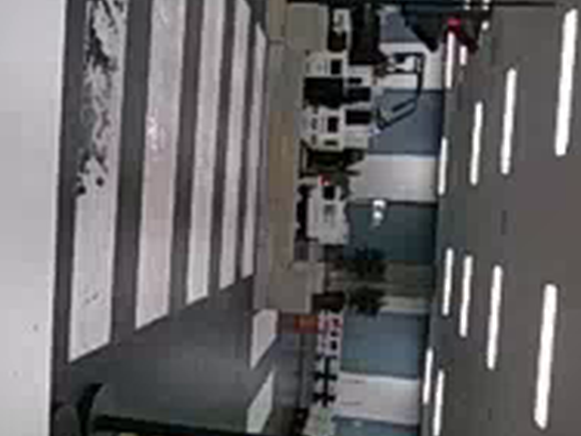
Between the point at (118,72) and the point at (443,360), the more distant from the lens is the point at (443,360).
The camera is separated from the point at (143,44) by 9.9 ft.
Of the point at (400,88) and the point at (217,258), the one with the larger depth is the point at (400,88).
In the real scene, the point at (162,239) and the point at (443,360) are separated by 32.0 ft, point to point.
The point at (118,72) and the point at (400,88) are 38.5 ft apart.
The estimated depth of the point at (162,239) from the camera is 11.4 ft.
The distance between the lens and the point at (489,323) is 29.5 ft.
